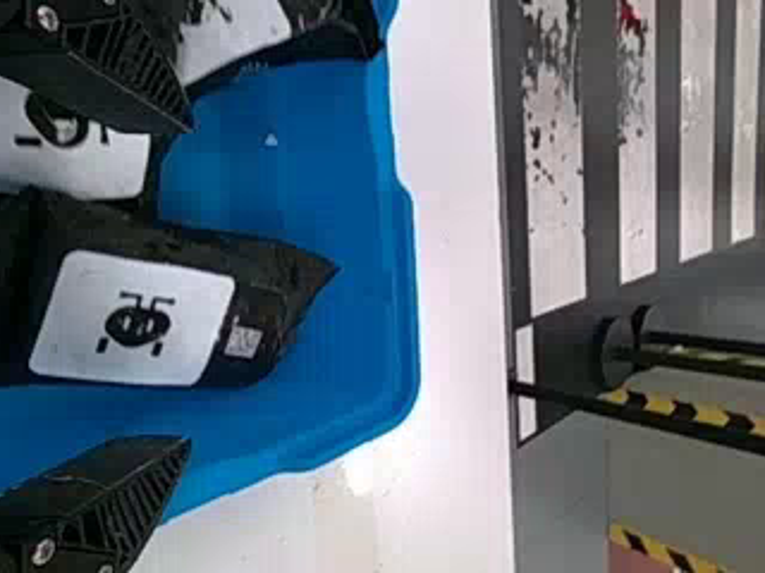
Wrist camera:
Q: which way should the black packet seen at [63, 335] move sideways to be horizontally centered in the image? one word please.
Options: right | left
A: right
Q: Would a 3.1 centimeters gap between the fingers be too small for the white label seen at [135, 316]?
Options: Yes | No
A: Yes
